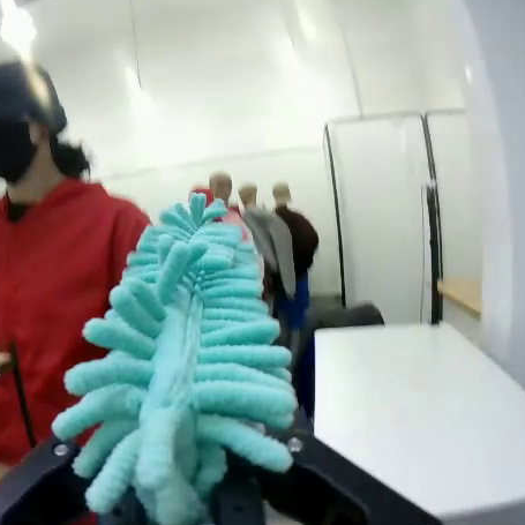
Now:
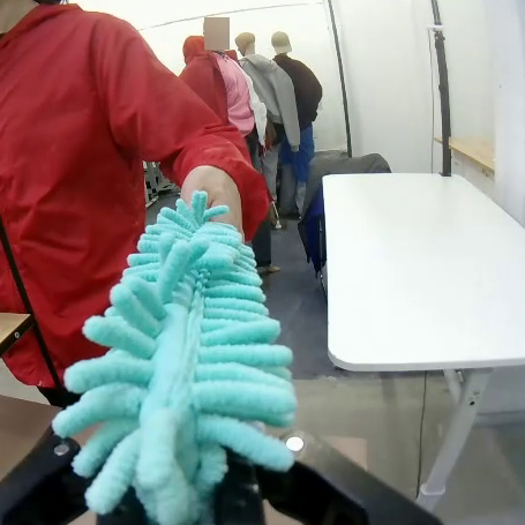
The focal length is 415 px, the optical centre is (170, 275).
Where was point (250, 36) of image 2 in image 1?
[253, 186]
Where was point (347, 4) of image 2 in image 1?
[346, 151]
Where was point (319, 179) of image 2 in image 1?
[311, 331]
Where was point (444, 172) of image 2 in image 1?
[433, 320]
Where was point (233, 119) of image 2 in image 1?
hidden
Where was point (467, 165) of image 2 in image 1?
[456, 308]
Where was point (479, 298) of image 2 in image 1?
[456, 454]
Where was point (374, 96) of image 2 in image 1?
[369, 242]
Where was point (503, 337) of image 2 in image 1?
[475, 490]
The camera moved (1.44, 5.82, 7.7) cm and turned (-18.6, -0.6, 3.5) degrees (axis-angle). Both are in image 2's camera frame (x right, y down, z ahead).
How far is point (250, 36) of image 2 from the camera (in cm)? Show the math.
Same point in image 1: (253, 186)
Lens distortion: too large to triangulate
Estimated depth ≈ 258.5 cm
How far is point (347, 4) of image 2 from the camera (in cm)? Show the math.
Same point in image 1: (346, 151)
Lens distortion: too large to triangulate
Estimated depth ≈ 258.9 cm
